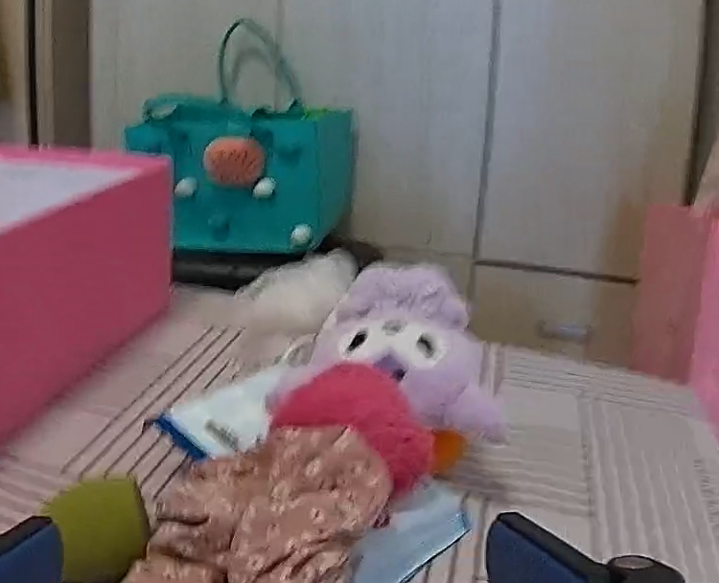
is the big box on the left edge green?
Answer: No, it's pink
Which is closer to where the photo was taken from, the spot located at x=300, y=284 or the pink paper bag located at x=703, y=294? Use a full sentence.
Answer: Checking the spot located at x=300, y=284 against the pink paper bag located at x=703, y=294, the one with less depth is the spot located at x=300, y=284.
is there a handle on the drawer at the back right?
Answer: Yes, a small one
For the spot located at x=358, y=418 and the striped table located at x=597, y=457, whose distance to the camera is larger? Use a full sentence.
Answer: Looking at the spot located at x=358, y=418 and the striped table located at x=597, y=457, the one further back is the striped table.
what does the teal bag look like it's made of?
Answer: Felt, by the look of it
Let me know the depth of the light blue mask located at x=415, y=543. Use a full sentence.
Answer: Along the camera's viewing axis, the light blue mask located at x=415, y=543 is 28.2 cm out.
